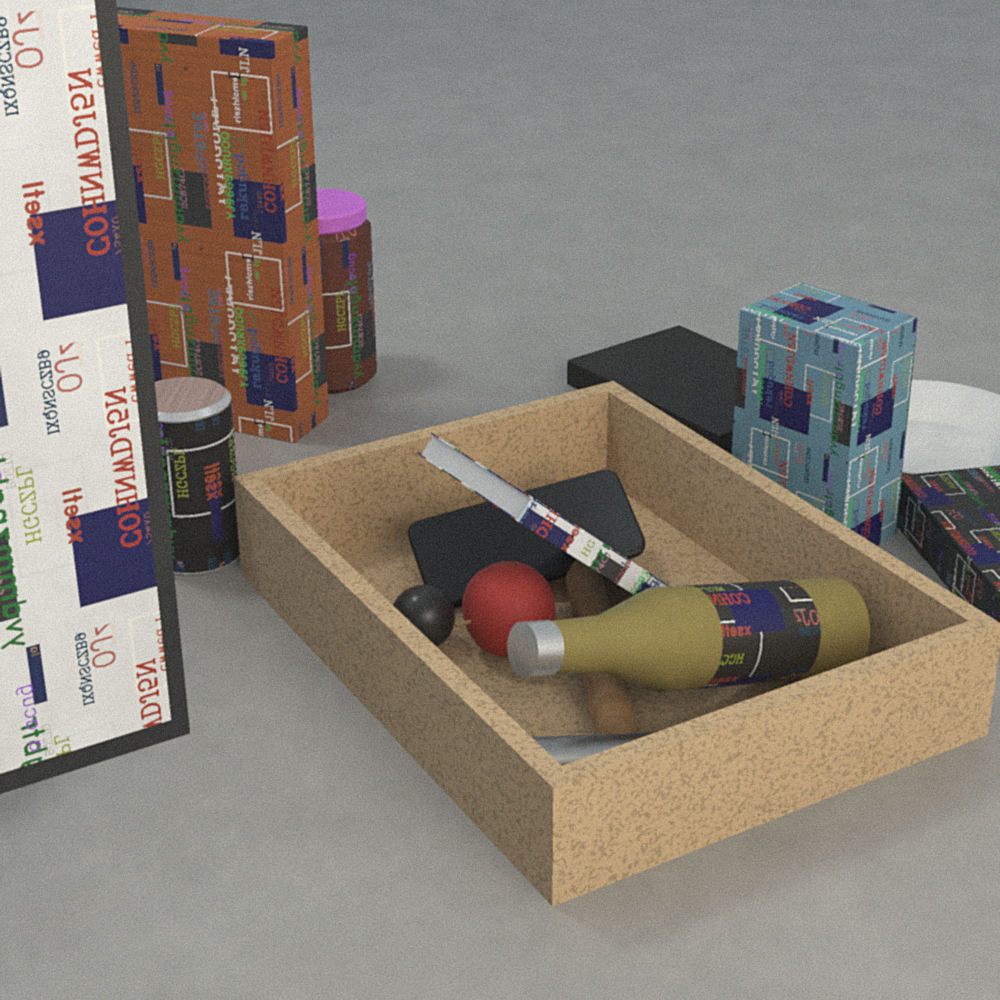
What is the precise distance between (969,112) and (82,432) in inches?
66.76

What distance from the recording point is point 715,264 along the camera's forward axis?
5.880 feet

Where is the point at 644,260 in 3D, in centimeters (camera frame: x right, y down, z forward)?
(14.0, -23.2, 180.3)

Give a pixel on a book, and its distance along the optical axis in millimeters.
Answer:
(539, 517), 1053 millimeters

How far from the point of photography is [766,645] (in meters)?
1.068

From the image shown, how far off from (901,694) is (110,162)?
0.533 meters

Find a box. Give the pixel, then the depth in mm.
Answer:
(827, 402), 1222 mm

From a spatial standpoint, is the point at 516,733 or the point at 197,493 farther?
the point at 197,493

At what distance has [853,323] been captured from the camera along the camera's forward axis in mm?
1223

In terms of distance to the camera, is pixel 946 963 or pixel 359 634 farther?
pixel 359 634

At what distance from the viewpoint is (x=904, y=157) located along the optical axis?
209.2 cm

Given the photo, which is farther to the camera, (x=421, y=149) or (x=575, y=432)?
(x=421, y=149)

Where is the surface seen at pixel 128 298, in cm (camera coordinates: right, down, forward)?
(-15.6, -8.4, 78.0)

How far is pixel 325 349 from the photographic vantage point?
1504mm

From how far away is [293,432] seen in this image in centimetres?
144.2

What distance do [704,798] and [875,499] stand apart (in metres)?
0.358

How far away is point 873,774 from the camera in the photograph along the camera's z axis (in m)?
1.050

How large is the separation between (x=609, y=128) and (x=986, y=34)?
70.8cm

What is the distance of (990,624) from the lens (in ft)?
3.467
